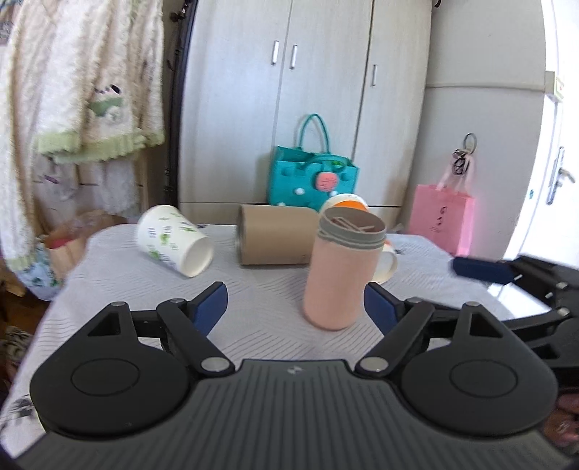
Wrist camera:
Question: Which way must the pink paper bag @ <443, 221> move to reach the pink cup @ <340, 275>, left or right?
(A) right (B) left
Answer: B

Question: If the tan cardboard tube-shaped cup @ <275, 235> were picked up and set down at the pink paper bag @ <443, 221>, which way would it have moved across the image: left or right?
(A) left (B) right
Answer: B

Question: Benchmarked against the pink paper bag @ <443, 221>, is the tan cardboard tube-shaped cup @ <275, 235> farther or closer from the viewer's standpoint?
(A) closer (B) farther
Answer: A

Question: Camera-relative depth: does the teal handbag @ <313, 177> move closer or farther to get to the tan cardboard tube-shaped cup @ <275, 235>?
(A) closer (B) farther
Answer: A

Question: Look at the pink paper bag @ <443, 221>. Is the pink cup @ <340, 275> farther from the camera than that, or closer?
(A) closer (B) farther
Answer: A

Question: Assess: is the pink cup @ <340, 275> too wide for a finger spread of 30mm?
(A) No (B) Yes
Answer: B

